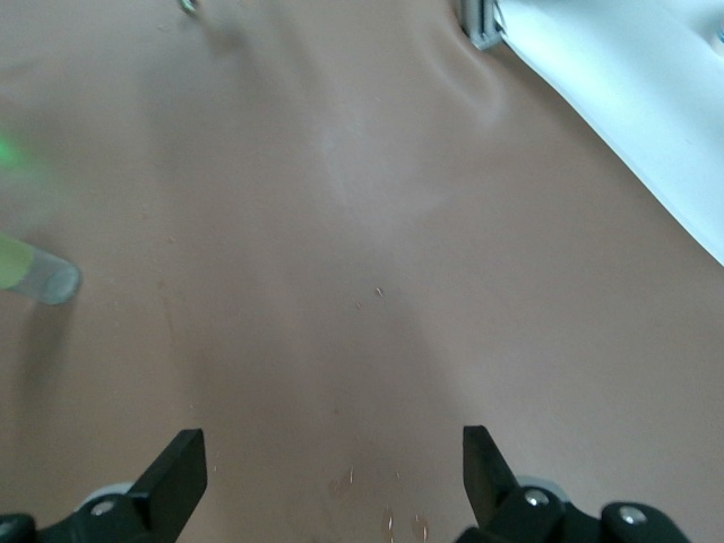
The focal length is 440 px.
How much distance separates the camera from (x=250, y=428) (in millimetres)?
535

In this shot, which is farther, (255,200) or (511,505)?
(255,200)

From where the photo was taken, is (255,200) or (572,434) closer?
(572,434)

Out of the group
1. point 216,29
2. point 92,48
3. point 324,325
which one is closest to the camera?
point 324,325

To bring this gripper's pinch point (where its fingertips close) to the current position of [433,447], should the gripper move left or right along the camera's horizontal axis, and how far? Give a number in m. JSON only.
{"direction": "right", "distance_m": 0.086}

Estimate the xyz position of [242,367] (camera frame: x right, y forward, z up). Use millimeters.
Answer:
(-158, 567, -122)

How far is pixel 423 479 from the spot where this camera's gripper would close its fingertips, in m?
0.350

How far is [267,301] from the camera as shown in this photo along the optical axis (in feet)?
1.946

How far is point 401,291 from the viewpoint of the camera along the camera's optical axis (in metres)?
0.550

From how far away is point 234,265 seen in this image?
2.062 feet

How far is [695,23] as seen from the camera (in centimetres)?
58.9

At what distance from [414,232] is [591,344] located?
0.245 m

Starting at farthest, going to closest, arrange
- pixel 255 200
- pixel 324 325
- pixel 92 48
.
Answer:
pixel 92 48 → pixel 255 200 → pixel 324 325

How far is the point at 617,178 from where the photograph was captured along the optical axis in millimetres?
531

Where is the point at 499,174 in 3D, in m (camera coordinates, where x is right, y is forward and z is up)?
(0.177, 0.573, 0.129)

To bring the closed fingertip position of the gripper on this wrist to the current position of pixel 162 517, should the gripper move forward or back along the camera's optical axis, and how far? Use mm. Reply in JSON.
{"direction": "back", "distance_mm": 47}

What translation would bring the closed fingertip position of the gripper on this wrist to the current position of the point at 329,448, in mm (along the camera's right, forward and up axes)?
(-29, 339, -142)

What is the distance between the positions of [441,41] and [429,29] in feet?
0.117

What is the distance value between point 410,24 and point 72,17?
80.6 cm

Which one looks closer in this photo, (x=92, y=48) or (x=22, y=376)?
(x=22, y=376)

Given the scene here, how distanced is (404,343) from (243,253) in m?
0.270

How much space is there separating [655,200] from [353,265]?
37.1 centimetres

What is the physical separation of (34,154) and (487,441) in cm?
102.0

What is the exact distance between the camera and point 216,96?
30.24 inches

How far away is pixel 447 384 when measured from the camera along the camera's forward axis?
49.5 cm

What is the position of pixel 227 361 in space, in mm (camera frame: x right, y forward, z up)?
(-180, 576, -116)

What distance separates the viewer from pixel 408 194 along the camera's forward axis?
59.7 centimetres
